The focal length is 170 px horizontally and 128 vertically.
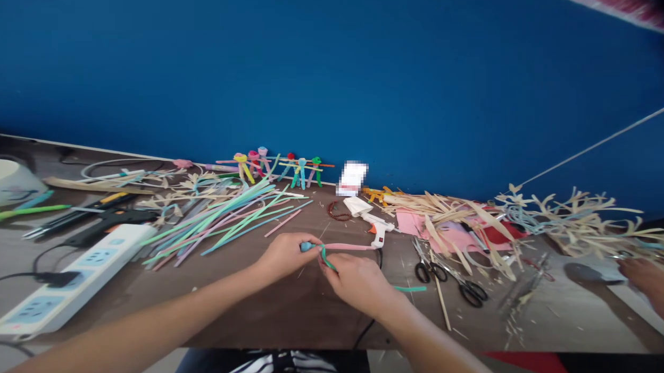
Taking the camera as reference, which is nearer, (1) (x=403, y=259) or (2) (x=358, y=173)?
(1) (x=403, y=259)

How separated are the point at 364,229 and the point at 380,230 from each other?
0.04m

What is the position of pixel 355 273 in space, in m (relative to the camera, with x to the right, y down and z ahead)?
(0.035, 0.171, 0.255)

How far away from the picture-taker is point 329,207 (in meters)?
0.52

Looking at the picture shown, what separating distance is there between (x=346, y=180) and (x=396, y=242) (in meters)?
0.27

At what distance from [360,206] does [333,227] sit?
11.3 cm

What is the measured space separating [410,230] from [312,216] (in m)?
0.29

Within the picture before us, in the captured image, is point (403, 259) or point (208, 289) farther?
point (403, 259)

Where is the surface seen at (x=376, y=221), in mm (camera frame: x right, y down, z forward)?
(127, 132, 483)

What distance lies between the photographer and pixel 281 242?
0.28m

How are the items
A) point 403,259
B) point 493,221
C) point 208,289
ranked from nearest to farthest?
point 208,289
point 403,259
point 493,221

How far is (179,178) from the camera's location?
0.50 m

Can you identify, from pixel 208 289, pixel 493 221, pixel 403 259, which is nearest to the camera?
pixel 208 289

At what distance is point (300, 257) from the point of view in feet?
0.88

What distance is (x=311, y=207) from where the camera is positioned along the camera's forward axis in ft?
1.68

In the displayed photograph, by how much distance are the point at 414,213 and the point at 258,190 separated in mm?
498

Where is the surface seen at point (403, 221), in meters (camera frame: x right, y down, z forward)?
(0.225, 0.144, 0.530)

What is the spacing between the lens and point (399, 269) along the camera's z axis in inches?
16.04

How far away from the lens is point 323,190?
1.890ft

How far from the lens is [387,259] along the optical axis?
0.42 m

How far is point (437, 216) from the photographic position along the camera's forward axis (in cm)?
54.5

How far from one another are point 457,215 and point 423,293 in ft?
1.09
